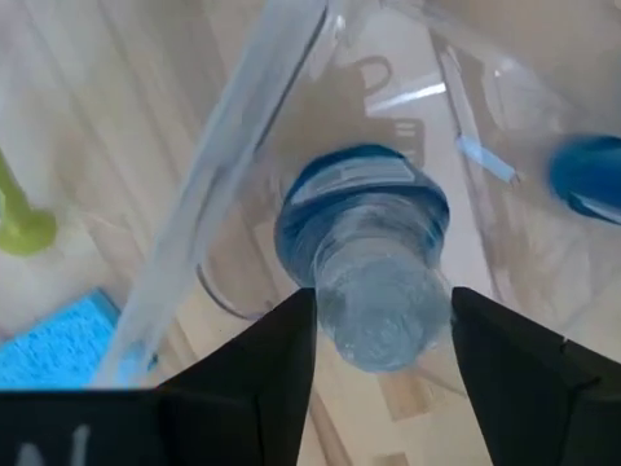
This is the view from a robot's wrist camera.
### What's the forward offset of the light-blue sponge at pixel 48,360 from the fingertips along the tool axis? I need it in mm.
about 130 mm

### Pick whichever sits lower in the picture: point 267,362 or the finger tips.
point 267,362

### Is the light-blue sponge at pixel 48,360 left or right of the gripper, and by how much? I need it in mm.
207 mm left

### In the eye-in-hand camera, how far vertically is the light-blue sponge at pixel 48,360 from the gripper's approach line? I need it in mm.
113 mm down

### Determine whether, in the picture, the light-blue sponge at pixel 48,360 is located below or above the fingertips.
below

